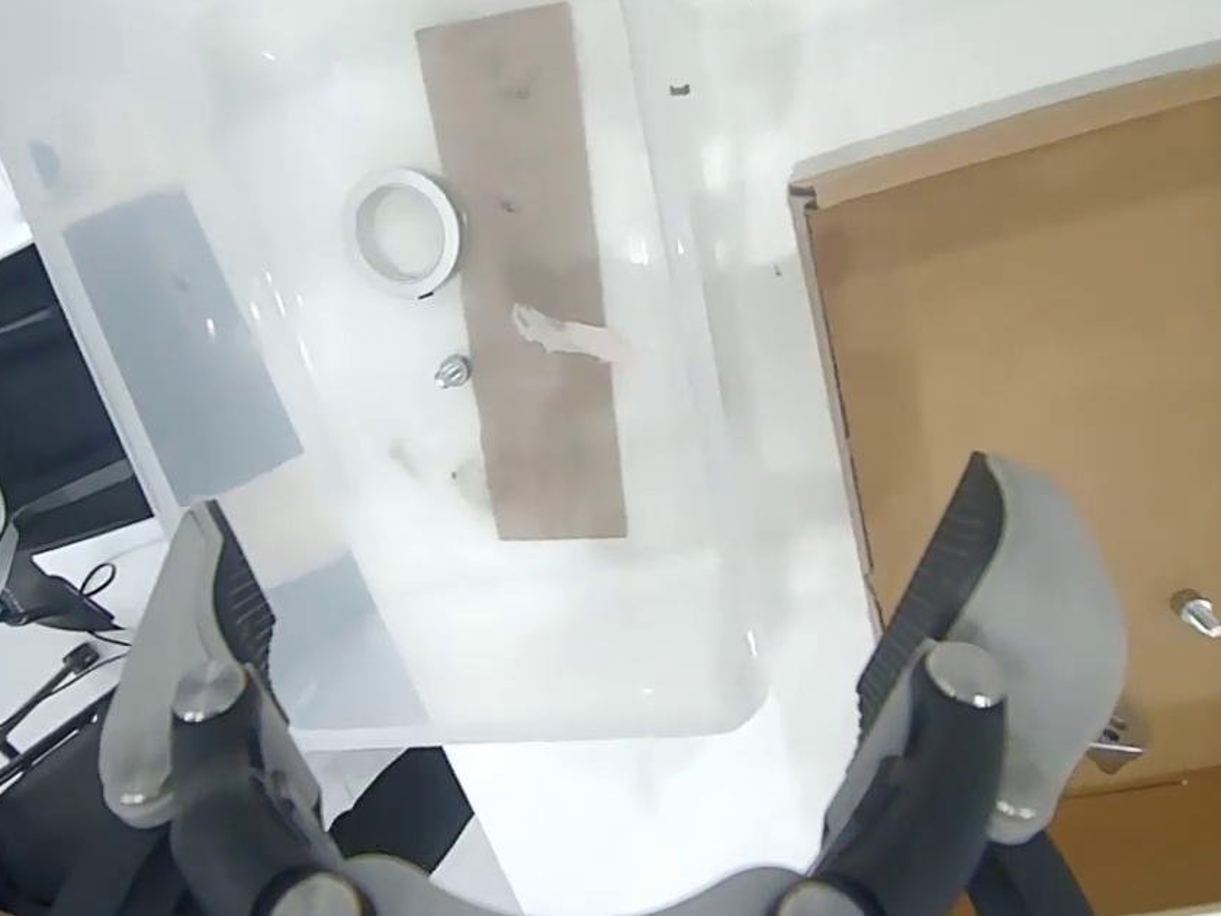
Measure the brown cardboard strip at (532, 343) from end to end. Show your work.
Actual span ≈ 21.3 cm
Opposite edges: (492, 16), (557, 538)
Span in the image = √((557 - 492)² + (538 - 16)²) = 526 px
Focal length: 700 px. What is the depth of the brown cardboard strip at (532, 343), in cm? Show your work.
Depth = focal length · actual span / span in the image = 700 · 21.3 / 526 = 28.3 cm
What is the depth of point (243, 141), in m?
0.278
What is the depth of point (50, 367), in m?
0.718
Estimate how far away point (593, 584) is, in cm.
33.1
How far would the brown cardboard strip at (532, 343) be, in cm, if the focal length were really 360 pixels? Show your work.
Depth = focal length · actual span / span in the image = 360 · 21.3 / 526 = 14.6 cm
